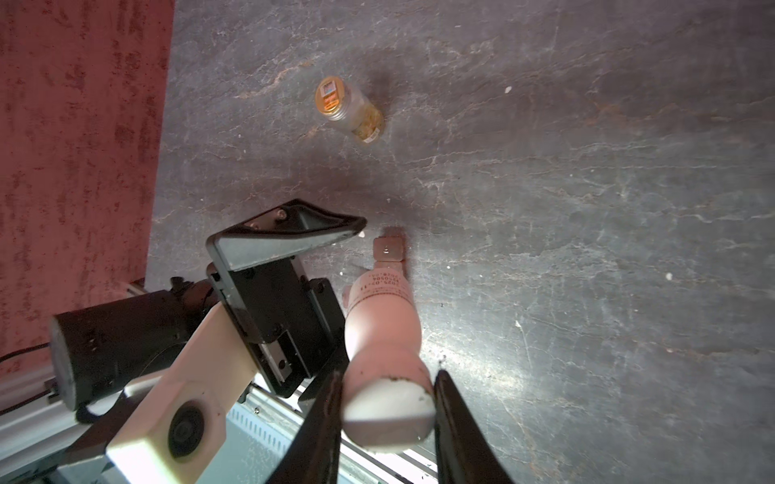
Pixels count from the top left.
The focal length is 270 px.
[request] Please state how far the white bottle at [388, 409] has to travel left/right, up/down and forward/back, in directions relative to the camera, to get to the small amber bottle at [343, 103]. Give it in millimeters. No need to be exact. Count left and down and forward as positive.
[reply] 44, -177, 208
[request] Would the small amber bottle at [343, 103] be narrow enough for fingers opened to 100 mm? Return a boolean.
[reply] true
